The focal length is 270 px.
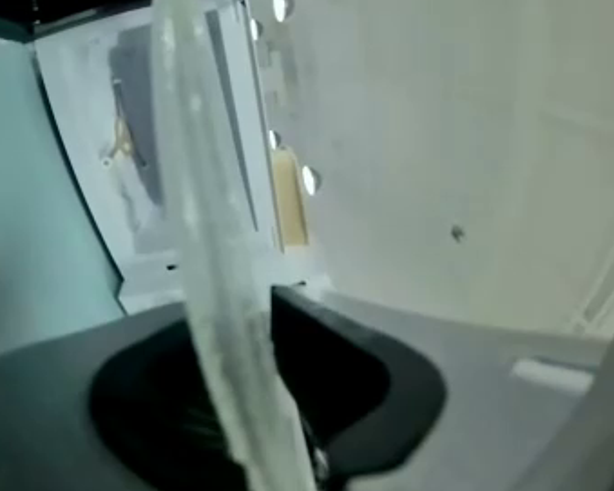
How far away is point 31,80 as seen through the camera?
0.514 ft

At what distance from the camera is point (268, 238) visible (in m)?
0.395

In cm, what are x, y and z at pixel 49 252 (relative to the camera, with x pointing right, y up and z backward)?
(-25.6, -2.7, -21.1)

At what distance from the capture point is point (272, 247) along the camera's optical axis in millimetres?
400

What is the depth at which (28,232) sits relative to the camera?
18.0 centimetres

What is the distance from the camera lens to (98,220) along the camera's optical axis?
291 mm

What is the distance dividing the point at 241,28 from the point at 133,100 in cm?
14.7

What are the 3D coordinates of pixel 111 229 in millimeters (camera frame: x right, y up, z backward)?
(-253, 8, -306)

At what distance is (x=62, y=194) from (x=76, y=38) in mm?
177

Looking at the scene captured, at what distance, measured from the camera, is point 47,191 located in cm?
20.6

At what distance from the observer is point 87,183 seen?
256mm

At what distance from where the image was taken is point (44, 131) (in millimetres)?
190

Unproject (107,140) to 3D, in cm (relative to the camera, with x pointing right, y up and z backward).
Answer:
(-21.9, 10.5, -23.4)

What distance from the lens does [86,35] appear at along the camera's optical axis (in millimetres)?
158
